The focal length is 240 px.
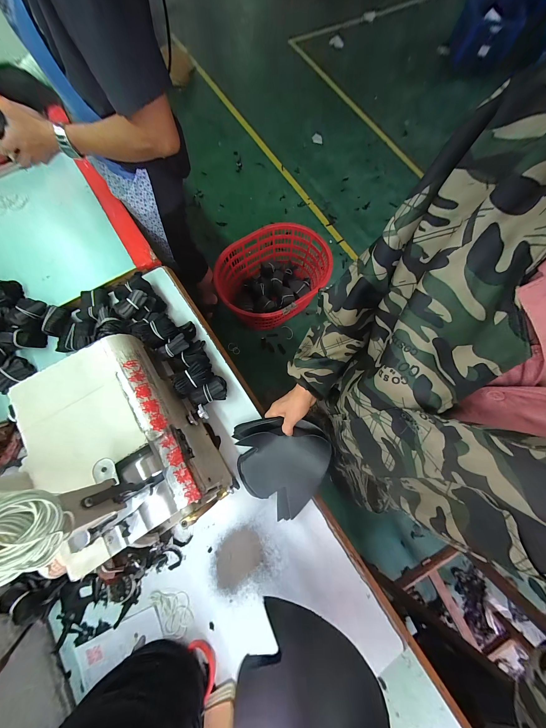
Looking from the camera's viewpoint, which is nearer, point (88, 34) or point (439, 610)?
point (88, 34)

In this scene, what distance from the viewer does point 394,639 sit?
1.429ft

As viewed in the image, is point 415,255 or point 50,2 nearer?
point 415,255

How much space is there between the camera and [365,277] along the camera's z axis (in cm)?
29.4

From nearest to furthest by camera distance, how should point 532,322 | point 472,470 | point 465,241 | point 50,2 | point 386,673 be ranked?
point 532,322
point 465,241
point 472,470
point 50,2
point 386,673

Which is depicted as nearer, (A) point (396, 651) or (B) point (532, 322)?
(B) point (532, 322)

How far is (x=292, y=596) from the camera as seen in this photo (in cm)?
45.4

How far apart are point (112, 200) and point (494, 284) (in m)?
0.913

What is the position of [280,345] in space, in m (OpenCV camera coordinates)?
(0.046, -0.109, 1.412)

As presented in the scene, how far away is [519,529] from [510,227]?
0.251 meters

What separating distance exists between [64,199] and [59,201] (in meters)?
0.020

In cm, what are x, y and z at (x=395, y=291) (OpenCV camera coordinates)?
(14.8, -8.7, 28.8)

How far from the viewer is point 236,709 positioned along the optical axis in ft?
0.939

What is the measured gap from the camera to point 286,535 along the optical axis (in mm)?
486

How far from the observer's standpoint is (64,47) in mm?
383

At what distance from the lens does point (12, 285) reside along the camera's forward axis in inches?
23.92

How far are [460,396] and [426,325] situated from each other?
0.239 ft

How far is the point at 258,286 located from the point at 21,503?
1.371 metres

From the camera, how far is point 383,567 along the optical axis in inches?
42.61

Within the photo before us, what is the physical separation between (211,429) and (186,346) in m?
0.198

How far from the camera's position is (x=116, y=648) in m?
0.443

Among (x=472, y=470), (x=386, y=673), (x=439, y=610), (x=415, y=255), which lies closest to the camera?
(x=472, y=470)

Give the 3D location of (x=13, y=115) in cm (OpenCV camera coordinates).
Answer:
(-49.3, -47.3, 46.4)
